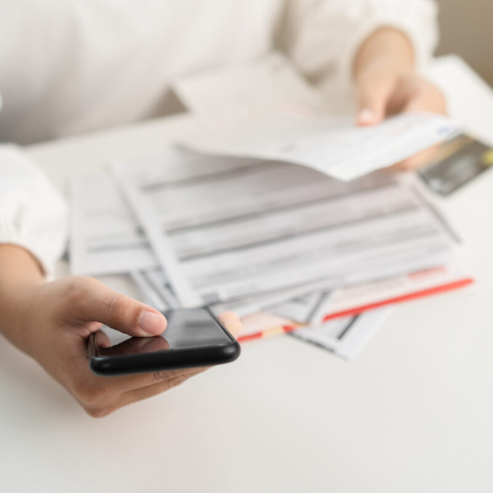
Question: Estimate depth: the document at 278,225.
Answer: 58.0cm

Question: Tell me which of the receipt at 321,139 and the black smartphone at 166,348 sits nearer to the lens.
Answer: the black smartphone

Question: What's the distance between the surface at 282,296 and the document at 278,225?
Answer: 6.3cm

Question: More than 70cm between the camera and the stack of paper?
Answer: no

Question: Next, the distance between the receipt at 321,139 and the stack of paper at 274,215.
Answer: 6.3cm

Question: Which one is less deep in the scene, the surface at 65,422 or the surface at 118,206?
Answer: the surface at 65,422

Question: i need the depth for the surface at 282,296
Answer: 53.7cm

